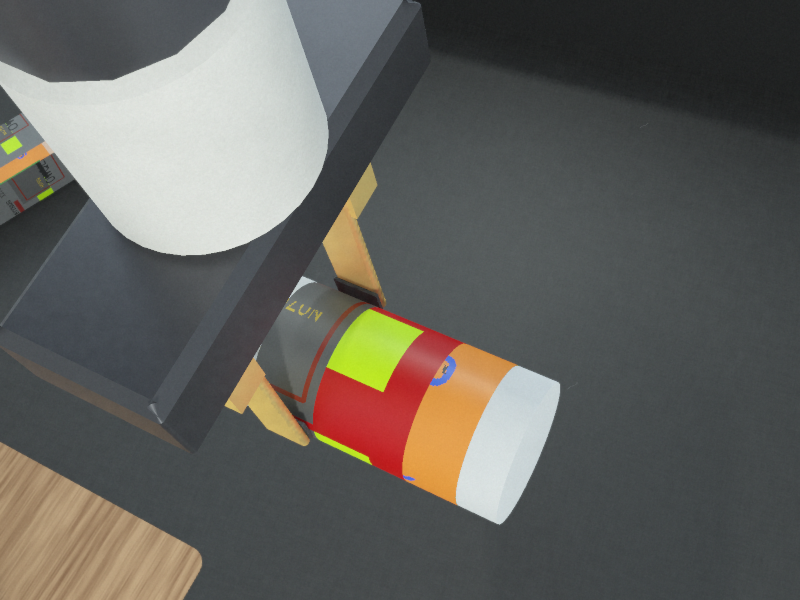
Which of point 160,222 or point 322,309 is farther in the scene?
point 322,309

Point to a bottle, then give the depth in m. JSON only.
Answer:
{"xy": [409, 398], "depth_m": 0.329}

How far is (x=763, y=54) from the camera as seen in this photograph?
0.691 metres

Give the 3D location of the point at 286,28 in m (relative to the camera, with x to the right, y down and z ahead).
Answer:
(-0.023, -0.055, 0.203)

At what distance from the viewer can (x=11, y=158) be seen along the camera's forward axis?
2.174ft

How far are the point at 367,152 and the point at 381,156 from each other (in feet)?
1.438

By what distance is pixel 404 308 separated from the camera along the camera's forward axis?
0.647 m

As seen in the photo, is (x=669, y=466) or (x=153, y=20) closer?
(x=153, y=20)

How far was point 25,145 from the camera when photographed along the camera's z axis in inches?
26.26

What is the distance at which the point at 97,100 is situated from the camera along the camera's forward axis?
0.589ft

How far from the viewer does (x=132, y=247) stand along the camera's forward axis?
0.780 feet

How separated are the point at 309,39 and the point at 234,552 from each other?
1.297 ft

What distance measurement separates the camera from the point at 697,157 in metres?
0.692

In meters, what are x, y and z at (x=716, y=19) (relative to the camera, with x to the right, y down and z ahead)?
(0.215, -0.191, 0.677)

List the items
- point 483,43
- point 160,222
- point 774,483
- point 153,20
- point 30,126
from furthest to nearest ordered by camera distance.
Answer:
point 483,43 → point 30,126 → point 774,483 → point 160,222 → point 153,20

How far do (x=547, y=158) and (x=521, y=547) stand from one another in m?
0.271

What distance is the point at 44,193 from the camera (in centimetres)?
68.8

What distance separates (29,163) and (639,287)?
41.1 cm
